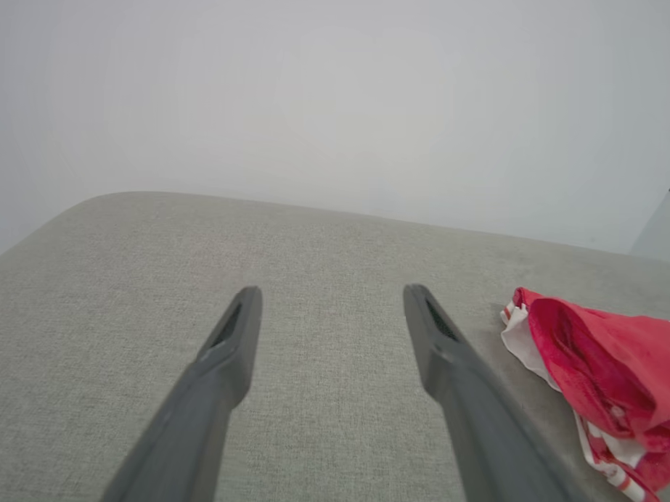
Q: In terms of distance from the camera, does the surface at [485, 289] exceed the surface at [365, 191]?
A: no
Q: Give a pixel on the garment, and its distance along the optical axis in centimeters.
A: [655, 384], 19.7 cm
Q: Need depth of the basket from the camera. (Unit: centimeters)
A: not visible
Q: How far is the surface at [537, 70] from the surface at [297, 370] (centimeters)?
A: 59.7
